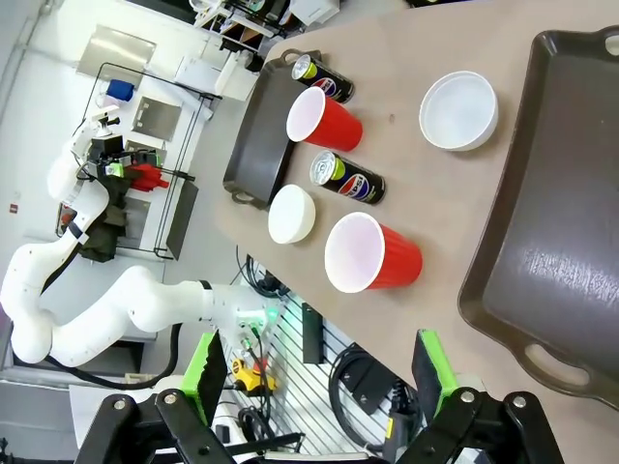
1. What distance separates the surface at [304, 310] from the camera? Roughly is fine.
~84 centimetres
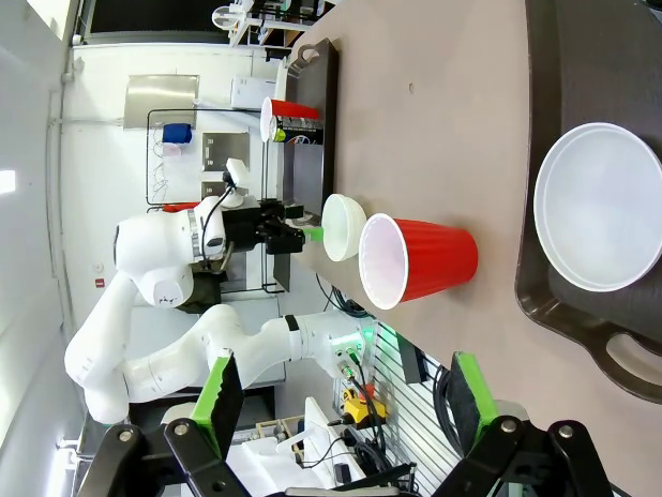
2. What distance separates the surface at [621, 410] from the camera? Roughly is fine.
~24 centimetres
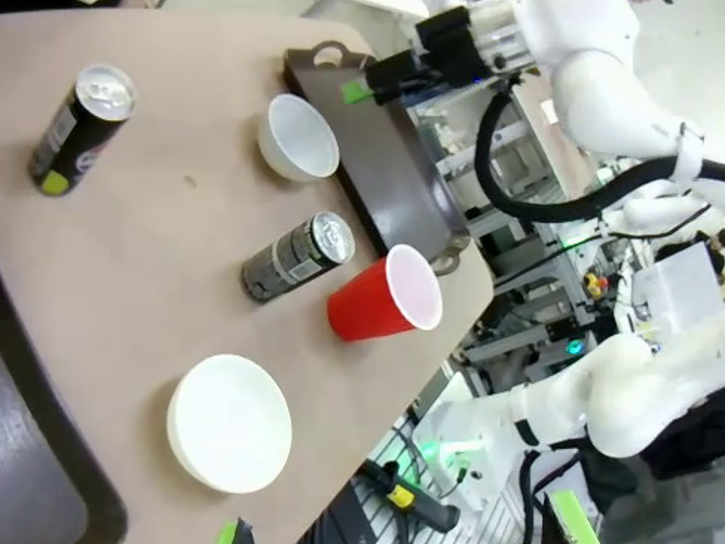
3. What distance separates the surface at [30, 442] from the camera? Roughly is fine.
~32 centimetres
